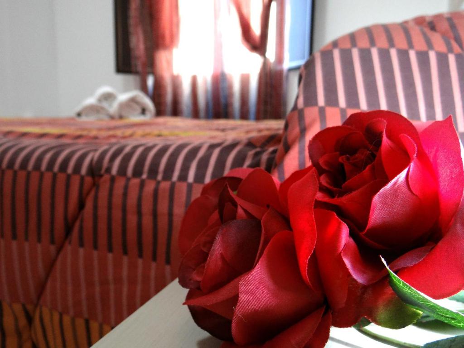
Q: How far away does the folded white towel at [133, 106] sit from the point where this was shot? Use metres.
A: approximately 1.64 m
